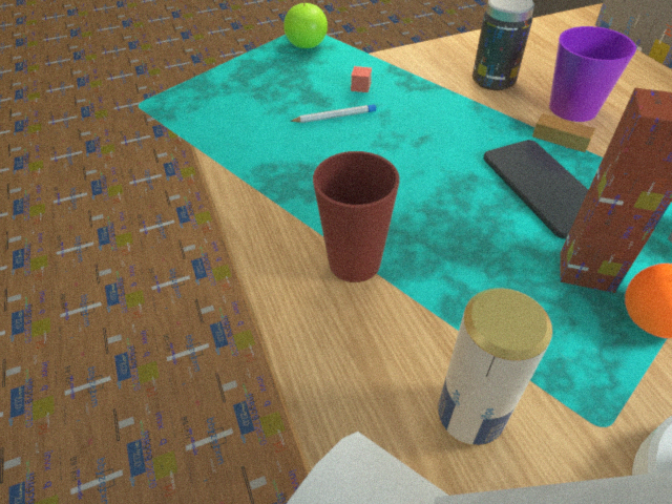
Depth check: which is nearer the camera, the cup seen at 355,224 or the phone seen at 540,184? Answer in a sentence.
I'd say the cup.
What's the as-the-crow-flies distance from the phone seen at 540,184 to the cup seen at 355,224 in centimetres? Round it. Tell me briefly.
Close to 27cm.
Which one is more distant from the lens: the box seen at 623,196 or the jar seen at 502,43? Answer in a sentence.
The jar is more distant.
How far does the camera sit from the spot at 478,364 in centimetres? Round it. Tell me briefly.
33cm, roughly.
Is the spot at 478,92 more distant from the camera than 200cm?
no
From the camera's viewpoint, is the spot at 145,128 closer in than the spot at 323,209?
no
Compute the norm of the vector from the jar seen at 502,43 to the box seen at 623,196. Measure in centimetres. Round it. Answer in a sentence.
That's roughly 35cm.
